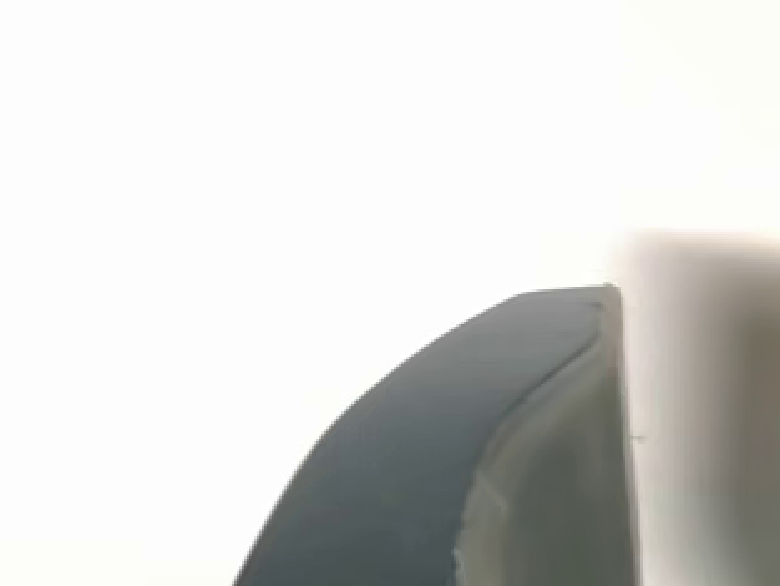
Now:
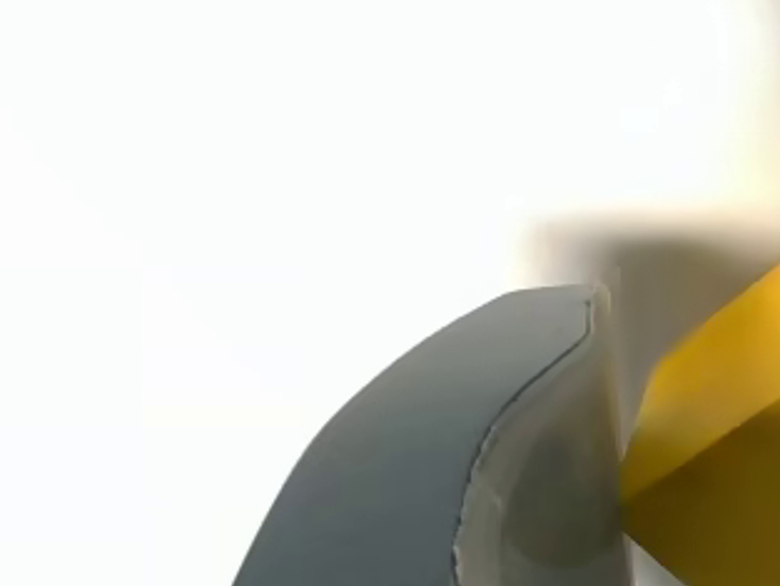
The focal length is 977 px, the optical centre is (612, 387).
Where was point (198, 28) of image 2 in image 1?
[465, 30]
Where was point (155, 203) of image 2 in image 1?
[401, 177]
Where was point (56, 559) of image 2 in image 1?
[242, 509]
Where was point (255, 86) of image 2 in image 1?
[505, 78]
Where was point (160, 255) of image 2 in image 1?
[396, 223]
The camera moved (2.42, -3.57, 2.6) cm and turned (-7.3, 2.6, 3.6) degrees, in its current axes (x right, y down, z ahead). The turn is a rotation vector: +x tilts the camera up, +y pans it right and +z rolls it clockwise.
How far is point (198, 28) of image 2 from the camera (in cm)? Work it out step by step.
Match in image 1: (465, 30)
Lens distortion: small
Corrected for the turn = (465, 30) rotated by (7.3, -2.6, -3.6) degrees = (382, -110)
Parallax in x = 382 - 198 = 184 px
Pixels from centre = 382 - 612 = -230 px
Depth = (focal length * move right - pixels from centre * move ahead) / parallax = (977 * 2.42 - (-230) * 2.6) / 184 = (2364.34 - (-598)) / 184 = 2962.34 / 184 = 16.1 cm
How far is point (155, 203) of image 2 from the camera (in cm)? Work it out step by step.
Match in image 1: (401, 177)
Lens distortion: small
Corrected for the turn = (401, 177) rotated by (7.3, -2.6, -3.6) degrees = (328, 55)
Parallax in x = 328 - 155 = 173 px
Pixels from centre = 328 - 612 = -284 px
Depth = (focal length * move right - pixels from centre * move ahead) / parallax = (977 * 2.42 - (-284) * 2.6) / 173 = (2364.34 - (-738.4)) / 173 = 3102.74 / 173 = 17.9 cm
